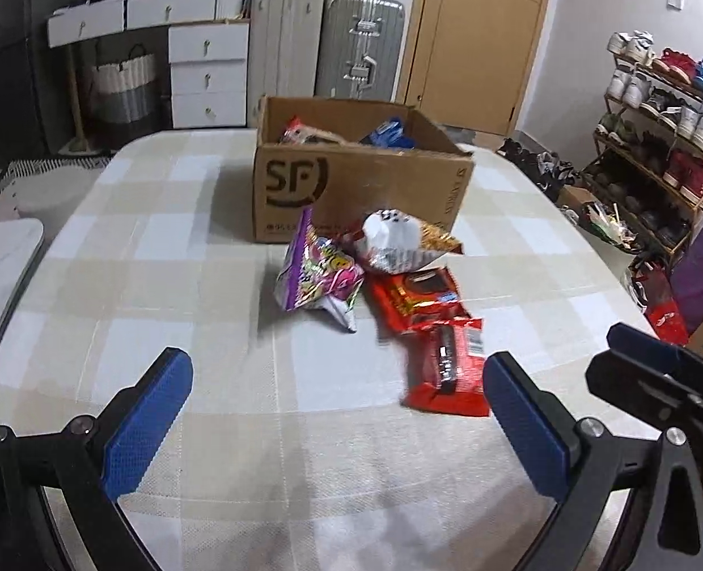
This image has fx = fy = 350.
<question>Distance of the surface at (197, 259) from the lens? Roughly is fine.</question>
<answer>about 32 cm</answer>
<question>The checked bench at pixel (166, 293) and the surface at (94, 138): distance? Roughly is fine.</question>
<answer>about 174 cm</answer>
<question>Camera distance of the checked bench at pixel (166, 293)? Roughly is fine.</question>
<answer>about 28 cm</answer>
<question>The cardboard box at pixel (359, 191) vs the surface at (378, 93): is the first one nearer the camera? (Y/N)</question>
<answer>Y</answer>
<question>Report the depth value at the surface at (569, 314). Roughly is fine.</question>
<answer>about 33 cm</answer>
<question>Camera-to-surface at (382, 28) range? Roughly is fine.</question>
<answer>about 117 cm</answer>
